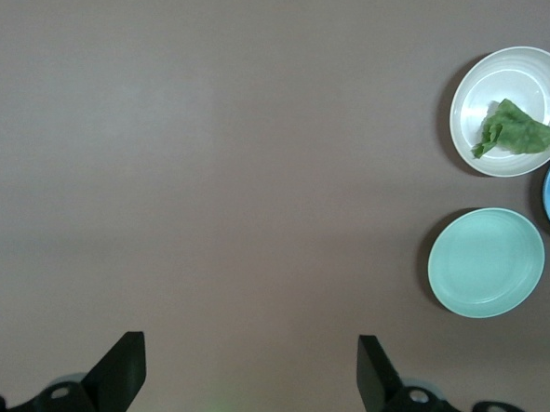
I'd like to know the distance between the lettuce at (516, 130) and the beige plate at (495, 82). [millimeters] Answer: 84 mm
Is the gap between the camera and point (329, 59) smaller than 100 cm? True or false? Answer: true
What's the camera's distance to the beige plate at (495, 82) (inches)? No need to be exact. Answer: 23 in
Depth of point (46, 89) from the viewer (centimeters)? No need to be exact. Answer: 58 cm
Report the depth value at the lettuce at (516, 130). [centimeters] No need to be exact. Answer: 57 cm
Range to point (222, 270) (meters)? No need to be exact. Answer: 0.64 m
